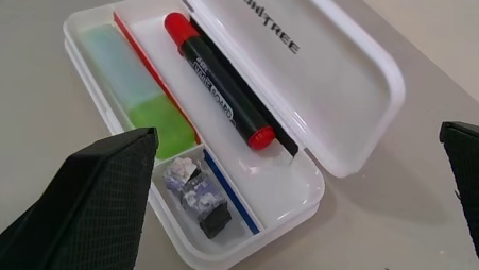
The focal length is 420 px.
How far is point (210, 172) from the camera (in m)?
0.246
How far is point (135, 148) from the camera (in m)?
0.088
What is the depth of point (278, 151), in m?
0.264
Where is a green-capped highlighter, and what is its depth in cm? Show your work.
Pixel: (143, 101)
Edges: (117, 104), (151, 78)
Span in the image = √((151 − 117)² + (104 − 78)²) = 43 px
True span ≈ 2.7 cm
Distance = focal length × true span / span in the image = 420 × 2.7 / 43 = 26.4 cm
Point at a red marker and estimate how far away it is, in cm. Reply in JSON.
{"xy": [234, 101], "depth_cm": 26.3}
